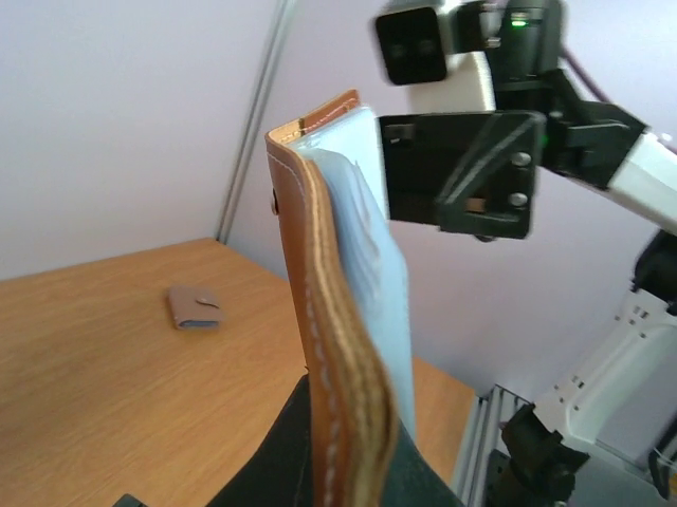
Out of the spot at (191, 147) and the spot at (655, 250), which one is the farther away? The spot at (191, 147)
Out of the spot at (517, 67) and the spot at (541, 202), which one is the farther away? The spot at (541, 202)
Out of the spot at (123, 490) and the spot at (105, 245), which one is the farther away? The spot at (105, 245)
